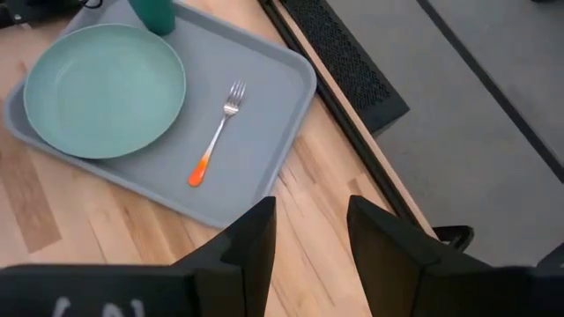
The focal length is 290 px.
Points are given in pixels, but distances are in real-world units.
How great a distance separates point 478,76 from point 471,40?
0.27 meters

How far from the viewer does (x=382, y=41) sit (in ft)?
5.71

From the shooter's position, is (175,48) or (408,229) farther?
(175,48)

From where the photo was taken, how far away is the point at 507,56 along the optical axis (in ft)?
6.01

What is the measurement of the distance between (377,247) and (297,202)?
16.60 inches

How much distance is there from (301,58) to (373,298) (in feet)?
1.73

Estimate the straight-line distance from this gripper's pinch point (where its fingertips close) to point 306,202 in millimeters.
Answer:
394

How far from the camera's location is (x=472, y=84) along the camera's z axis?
172.9 centimetres

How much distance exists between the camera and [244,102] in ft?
1.76

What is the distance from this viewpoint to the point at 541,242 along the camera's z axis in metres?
1.48

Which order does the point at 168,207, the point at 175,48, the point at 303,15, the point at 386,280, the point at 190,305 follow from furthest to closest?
1. the point at 303,15
2. the point at 175,48
3. the point at 168,207
4. the point at 386,280
5. the point at 190,305

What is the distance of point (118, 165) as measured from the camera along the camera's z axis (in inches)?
18.59

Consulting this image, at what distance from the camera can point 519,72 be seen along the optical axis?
1.81 meters

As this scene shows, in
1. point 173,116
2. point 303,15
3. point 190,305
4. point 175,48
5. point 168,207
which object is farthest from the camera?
point 303,15

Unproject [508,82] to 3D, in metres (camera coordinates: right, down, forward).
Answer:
(1.408, -0.483, 1.773)

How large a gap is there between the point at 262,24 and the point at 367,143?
1.080 feet

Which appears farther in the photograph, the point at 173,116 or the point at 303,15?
the point at 303,15

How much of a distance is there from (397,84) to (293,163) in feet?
4.53

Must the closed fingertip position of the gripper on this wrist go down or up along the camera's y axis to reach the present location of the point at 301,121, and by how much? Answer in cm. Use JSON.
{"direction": "up", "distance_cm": 8.8}

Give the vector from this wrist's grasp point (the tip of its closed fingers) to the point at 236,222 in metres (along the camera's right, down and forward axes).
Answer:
(-0.024, 0.000, -0.028)

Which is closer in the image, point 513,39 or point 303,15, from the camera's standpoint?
point 303,15

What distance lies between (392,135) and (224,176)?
4.172 ft

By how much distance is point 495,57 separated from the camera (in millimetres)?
1820

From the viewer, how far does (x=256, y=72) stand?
0.56 m

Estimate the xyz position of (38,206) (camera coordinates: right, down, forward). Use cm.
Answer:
(-38.5, 7.4, 44.2)

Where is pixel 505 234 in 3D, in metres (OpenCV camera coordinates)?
(1.143, 0.390, 1.462)

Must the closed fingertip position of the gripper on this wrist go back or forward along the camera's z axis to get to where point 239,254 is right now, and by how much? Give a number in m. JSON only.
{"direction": "back", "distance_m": 0.046}
